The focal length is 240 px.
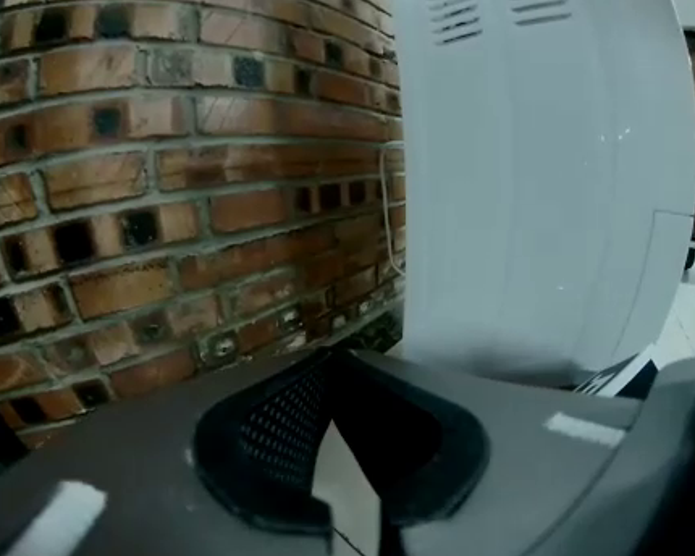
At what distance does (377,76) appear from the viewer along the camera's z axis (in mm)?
370

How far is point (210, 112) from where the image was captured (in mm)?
214

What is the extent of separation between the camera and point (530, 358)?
0.228 m

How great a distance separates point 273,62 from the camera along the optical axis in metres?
0.238

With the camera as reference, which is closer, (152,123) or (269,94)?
(152,123)

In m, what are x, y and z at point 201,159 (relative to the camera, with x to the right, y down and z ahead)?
(-0.168, -0.131, 0.227)

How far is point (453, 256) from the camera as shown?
0.252m

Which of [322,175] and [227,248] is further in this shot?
[322,175]

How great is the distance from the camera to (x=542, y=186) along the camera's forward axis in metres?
0.169

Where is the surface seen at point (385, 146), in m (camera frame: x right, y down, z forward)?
(0.080, -0.257, 0.435)

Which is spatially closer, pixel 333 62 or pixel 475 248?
pixel 475 248

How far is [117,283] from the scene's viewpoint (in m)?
0.204

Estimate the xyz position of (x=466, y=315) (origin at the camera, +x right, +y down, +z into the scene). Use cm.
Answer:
(13.2, 4.5, 26.6)

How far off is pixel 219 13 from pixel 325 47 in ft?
0.581

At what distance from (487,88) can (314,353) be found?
24.7 cm

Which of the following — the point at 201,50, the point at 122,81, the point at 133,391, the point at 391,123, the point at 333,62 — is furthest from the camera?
the point at 391,123

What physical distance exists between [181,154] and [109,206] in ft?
0.321

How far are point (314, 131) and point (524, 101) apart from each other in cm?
27.6

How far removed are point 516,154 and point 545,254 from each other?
0.300 feet

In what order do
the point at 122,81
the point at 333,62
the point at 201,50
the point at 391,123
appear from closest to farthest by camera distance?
the point at 122,81 → the point at 201,50 → the point at 333,62 → the point at 391,123

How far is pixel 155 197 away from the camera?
0.682 feet

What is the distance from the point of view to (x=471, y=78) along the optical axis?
0.165 m

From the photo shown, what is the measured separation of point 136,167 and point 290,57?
0.842 feet
